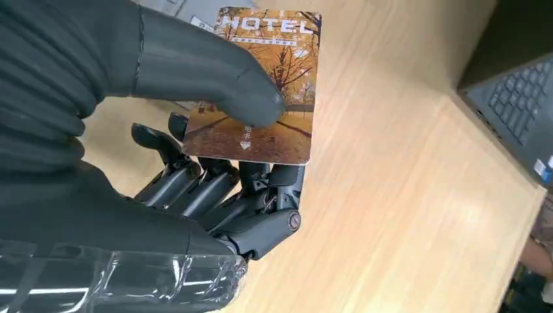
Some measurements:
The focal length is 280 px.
* **estimated depth of the spot at pixel <426, 202> (meters):** 0.333
* **viewer distance to the spot at pixel <422, 77> (meters):** 0.305
* **depth reading for the spot at pixel <384, 77> (meters):** 0.279
* **the spot at pixel <420, 64> observed depth (meters):** 0.302
* **the spot at pixel <418, 239> z-depth (meters):** 0.333
